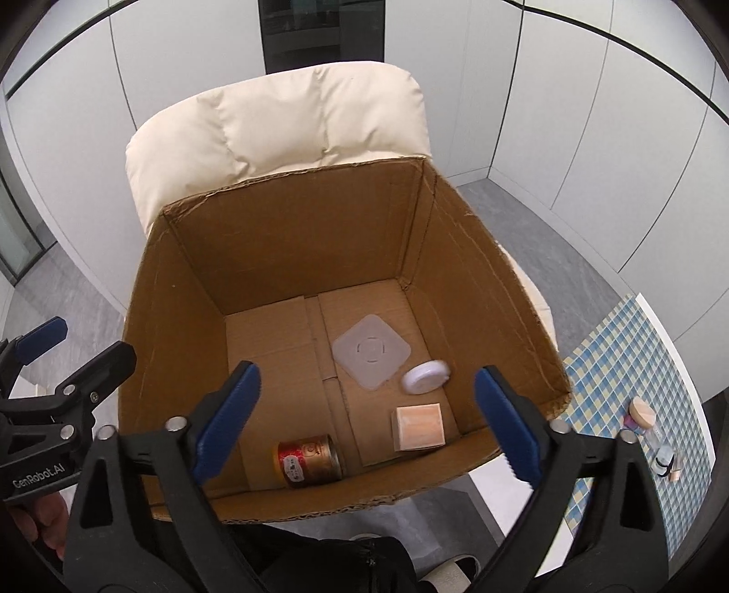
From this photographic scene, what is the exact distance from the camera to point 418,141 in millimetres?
417

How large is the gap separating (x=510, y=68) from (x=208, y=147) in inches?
53.06

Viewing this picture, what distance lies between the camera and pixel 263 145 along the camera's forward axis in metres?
0.385

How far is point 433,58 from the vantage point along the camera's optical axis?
0.729m

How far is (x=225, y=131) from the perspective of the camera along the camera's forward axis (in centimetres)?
35.2

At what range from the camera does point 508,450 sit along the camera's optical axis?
74 mm

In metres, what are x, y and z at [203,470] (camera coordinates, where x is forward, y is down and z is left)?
(0.057, 0.052, 0.046)

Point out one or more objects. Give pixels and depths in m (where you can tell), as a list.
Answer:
- cream chair (282,123): 0.377 m
- small peach box (418,426): 0.278 m
- flat white square lid (370,351): 0.350 m
- round white container (426,376): 0.324 m
- open cardboard box (478,255): 0.241 m
- blue checked tabletop (633,387)

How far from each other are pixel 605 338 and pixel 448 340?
0.302 m

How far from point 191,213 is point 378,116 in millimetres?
321

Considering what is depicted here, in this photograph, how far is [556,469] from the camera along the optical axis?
0.049 m

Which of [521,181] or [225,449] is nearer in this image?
[225,449]

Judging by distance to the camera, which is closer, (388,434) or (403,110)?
(388,434)

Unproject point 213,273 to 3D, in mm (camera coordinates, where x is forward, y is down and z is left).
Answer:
(321, -18, 195)

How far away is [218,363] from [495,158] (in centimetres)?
156.9

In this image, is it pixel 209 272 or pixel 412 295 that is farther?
pixel 412 295

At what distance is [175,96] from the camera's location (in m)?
0.454

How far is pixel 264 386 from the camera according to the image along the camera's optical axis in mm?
342
